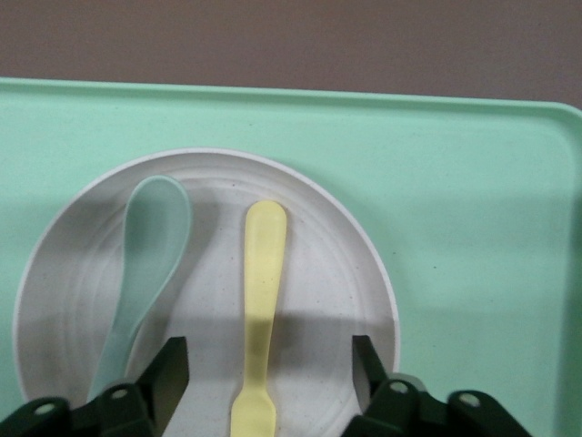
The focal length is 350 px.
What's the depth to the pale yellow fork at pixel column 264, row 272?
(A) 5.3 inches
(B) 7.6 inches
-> B
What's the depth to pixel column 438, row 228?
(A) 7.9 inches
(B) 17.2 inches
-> A
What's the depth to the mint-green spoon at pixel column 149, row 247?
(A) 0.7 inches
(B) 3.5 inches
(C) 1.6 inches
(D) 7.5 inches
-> D
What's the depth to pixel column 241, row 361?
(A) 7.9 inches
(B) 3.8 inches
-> A
